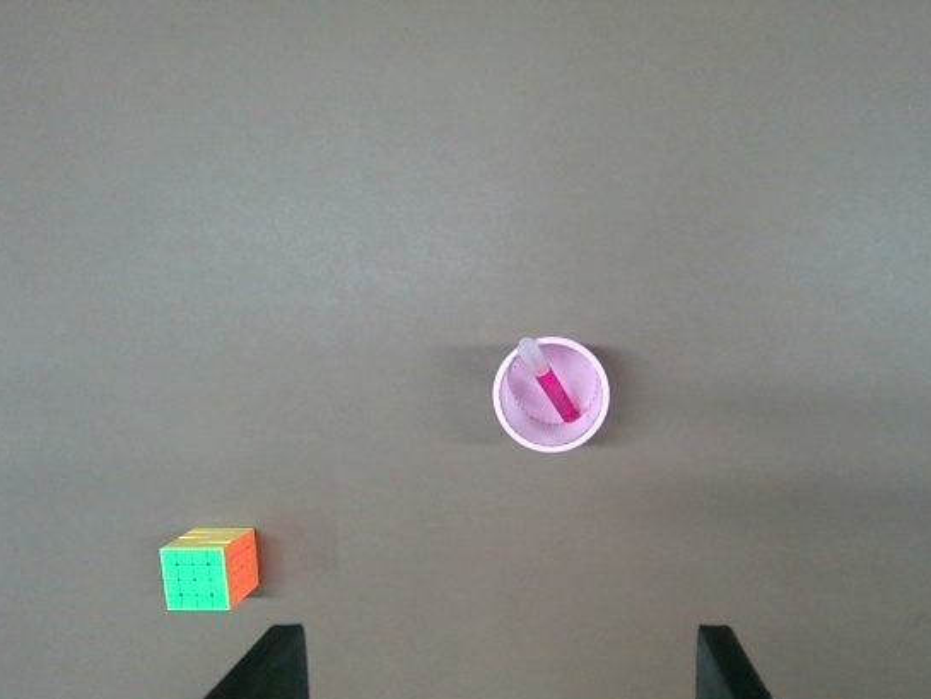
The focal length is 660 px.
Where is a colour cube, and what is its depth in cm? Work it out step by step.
Position in the image: (210, 564)
Endpoints: (209, 528), (209, 609)
Size in pixels = 609 - 528 = 81 px
Physical size ≈ 7.6 cm
Distance from the camera = focal length × physical size / size in pixels = 660 × 7.6 / 81 = 61.9 cm
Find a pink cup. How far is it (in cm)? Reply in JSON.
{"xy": [526, 411], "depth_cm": 60.8}
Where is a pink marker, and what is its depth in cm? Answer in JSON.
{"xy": [530, 351], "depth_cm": 50.0}
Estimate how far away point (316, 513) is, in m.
0.640
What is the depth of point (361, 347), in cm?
61.2
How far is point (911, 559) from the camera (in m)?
0.623
